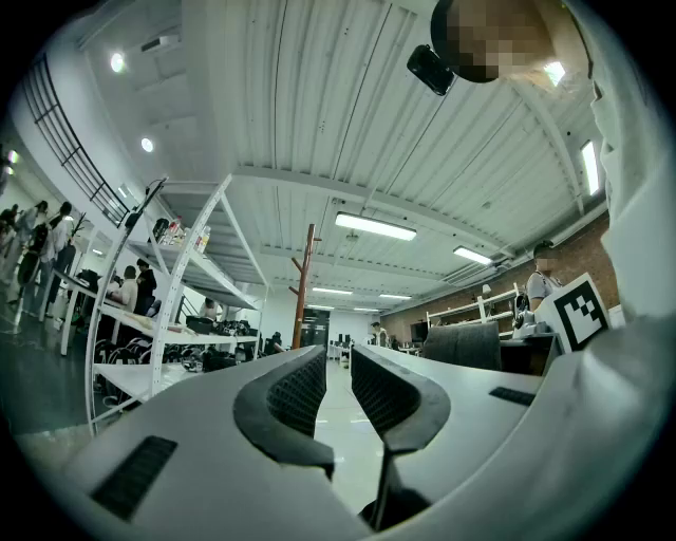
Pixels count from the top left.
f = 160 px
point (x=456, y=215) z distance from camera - 213.0 cm.
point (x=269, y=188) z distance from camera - 193.3 cm.
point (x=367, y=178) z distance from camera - 177.3 cm.
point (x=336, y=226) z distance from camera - 263.7 cm.
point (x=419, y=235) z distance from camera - 264.7 cm.
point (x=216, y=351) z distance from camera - 156.7 cm.
